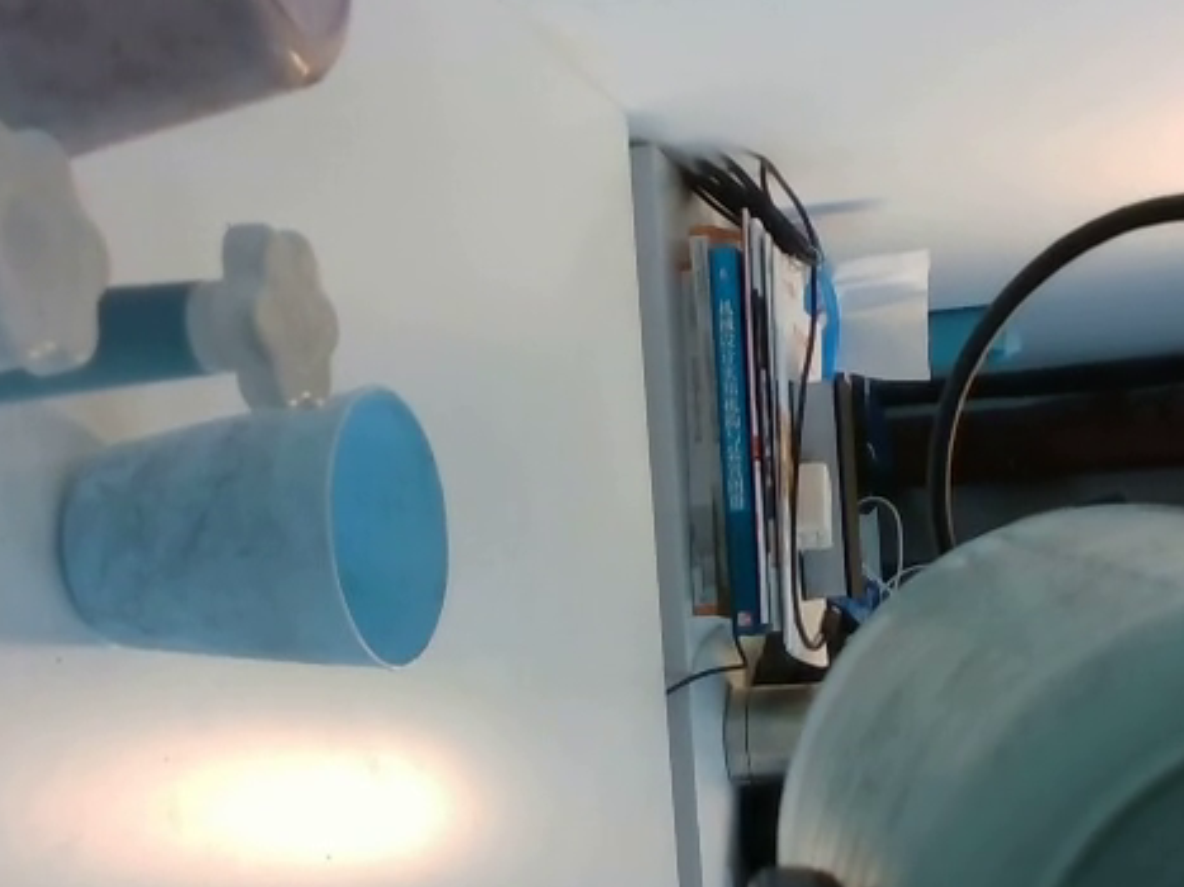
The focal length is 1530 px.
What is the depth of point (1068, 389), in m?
2.959
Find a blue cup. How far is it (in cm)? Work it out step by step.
Position in the image: (264, 533)
Edge pixels: (62, 528), (444, 528)
Size in the image = 444 − 62 = 382 px
Physical size ≈ 11.0 cm
Distance = focal length × physical size ÷ size in the image = 1530 × 11.0 ÷ 382 = 44.1 cm
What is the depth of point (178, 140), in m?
0.528
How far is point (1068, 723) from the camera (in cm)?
9.7
